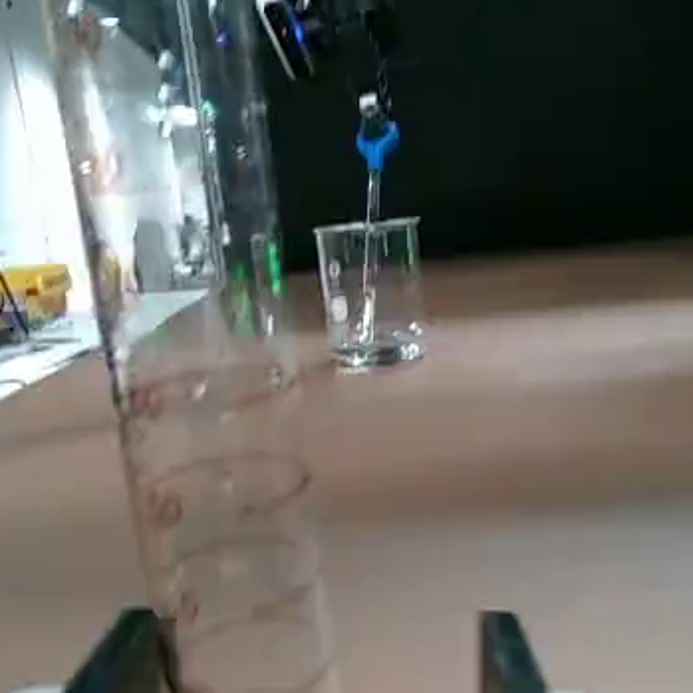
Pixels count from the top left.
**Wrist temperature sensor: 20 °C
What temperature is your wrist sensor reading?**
20 °C

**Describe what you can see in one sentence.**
A tall clear cylinder with reddish markings stands close to the camera on a brownish surface, with a beaker behind it that has a clear rod in it with a blue piece at the top, against a dark backdrop.

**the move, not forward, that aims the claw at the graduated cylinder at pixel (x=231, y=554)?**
Left by 0.013 m, then up by 0.026 m

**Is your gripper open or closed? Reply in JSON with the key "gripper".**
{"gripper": "open"}

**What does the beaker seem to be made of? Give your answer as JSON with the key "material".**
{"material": "glass"}

